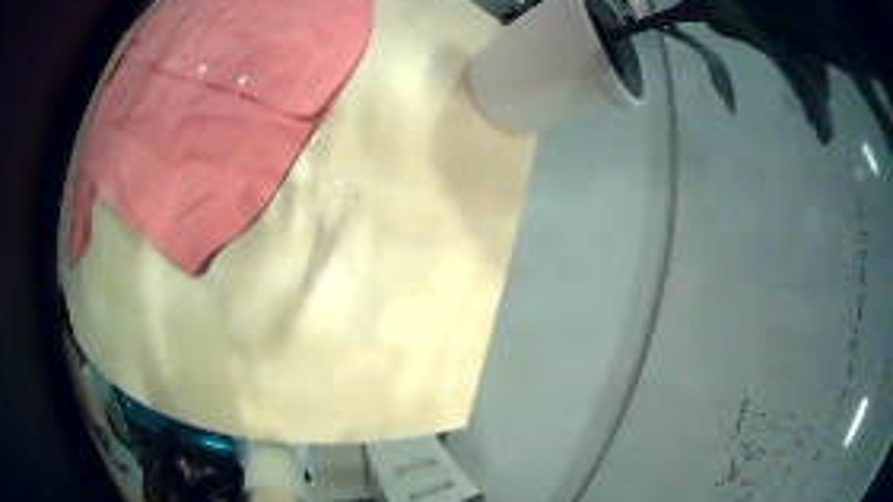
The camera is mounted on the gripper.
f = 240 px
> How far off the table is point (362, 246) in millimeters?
About 0 mm.
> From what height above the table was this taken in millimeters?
About 309 mm.
